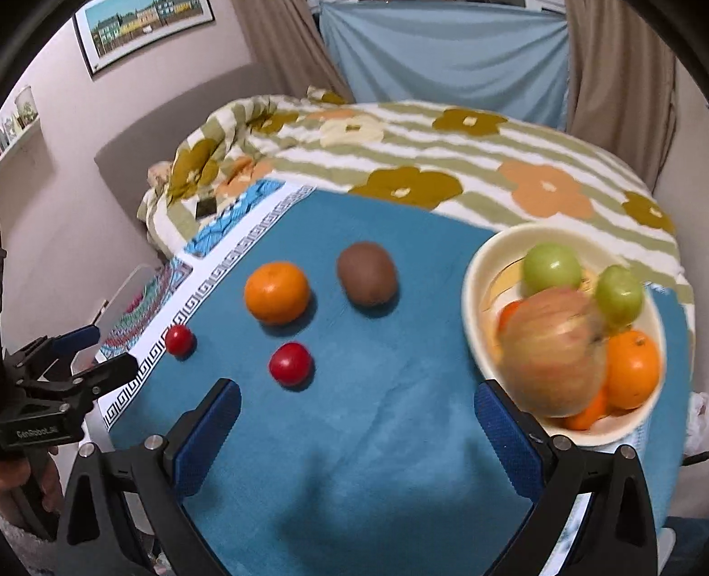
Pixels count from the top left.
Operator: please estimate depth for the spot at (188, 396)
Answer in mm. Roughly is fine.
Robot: Approx. 215 millimetres
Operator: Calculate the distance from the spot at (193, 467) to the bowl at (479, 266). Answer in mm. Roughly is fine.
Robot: Approx. 218 millimetres
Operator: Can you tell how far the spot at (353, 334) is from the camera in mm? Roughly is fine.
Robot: Approx. 226 millimetres
